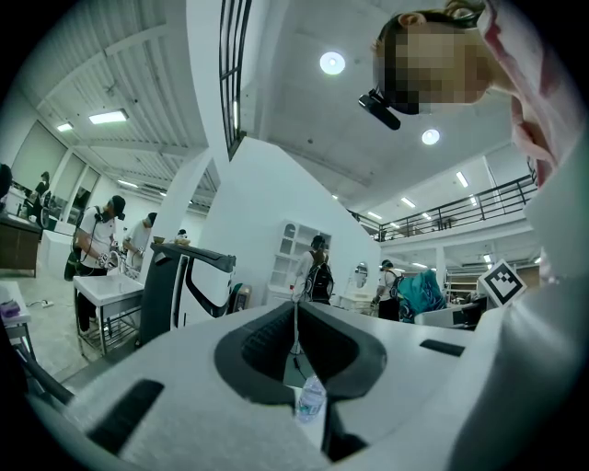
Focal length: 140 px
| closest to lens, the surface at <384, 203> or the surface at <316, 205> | the surface at <316, 205> |
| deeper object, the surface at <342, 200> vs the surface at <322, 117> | the surface at <342, 200> |
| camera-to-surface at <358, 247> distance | 2.94 m |
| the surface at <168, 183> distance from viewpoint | 3.16 m |
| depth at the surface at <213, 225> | 2.18 m |
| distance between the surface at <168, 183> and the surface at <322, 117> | 5.43 m |
